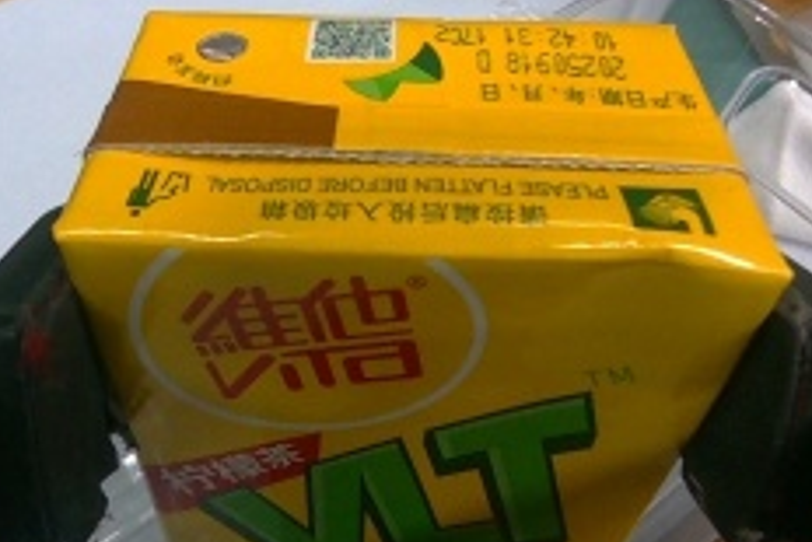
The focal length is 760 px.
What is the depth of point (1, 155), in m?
0.258
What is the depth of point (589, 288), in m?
0.072
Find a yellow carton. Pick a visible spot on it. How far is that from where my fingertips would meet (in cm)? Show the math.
Where the fingertips would meet: pixel (372, 271), depth ~ 11.4 cm
Yellow carton: pixel (428, 271), depth ~ 7.1 cm
Ahead = object depth - fingertip depth = 7.1 - 11.4 = -4.3 cm
Right of the fingertips ~ 0.2 cm
Down from the fingertips ~ -0.3 cm
Distance = sqrt(ahead**2 + right**2 + down**2) = sqrt((-4.3)**2 + 0.2**2 + (-0.3)**2) = 4.3 cm
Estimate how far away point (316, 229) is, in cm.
7.2
